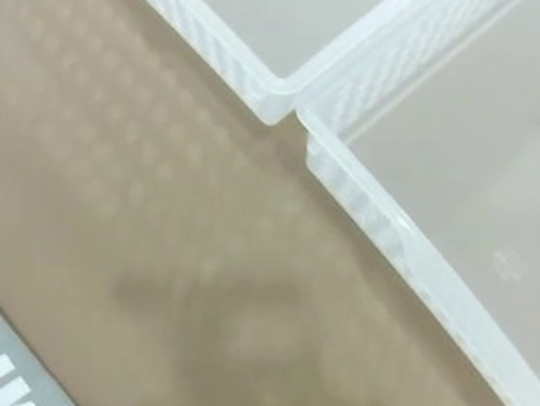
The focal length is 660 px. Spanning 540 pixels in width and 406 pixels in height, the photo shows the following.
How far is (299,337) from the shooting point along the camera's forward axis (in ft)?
0.914

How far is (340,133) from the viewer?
295mm

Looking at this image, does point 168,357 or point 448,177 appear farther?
point 448,177

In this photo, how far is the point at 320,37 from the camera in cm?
30.5

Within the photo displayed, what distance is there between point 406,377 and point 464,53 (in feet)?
0.511

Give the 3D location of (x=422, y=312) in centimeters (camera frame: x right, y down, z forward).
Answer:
(6.8, 4.7, 28.5)

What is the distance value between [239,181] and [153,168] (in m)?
0.038

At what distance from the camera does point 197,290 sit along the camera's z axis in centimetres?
27.9

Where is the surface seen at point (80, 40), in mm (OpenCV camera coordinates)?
(-87, -78, 298)

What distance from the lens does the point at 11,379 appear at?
0.243m

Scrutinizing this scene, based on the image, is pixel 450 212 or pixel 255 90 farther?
pixel 450 212

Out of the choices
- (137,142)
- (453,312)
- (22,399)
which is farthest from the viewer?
(137,142)

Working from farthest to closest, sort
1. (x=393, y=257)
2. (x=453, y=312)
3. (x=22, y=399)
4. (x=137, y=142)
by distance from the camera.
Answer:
(x=137, y=142)
(x=393, y=257)
(x=22, y=399)
(x=453, y=312)

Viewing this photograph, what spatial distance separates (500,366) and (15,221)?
0.686ft

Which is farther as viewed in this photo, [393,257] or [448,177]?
[448,177]

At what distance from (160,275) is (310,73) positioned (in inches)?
4.40

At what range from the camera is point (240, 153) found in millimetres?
293

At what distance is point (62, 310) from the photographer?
273 mm

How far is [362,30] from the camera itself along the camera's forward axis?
229 mm

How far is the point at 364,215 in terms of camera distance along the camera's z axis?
0.828 ft

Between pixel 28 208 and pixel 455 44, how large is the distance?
0.214 meters

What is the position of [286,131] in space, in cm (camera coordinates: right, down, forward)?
(0.8, -3.2, 29.6)

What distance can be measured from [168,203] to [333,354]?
0.318 ft
